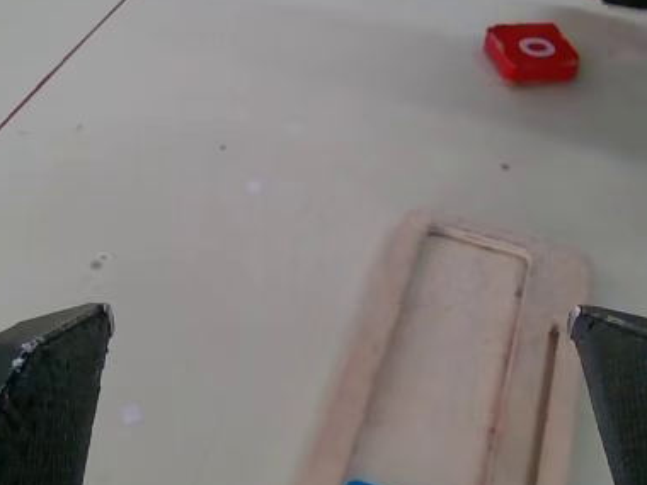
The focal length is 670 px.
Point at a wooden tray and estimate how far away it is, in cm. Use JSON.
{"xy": [453, 405], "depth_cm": 17.6}
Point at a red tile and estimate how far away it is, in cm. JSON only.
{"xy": [532, 55], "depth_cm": 26.8}
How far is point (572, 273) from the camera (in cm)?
19.9
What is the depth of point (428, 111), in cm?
25.7
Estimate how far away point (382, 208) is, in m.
0.22
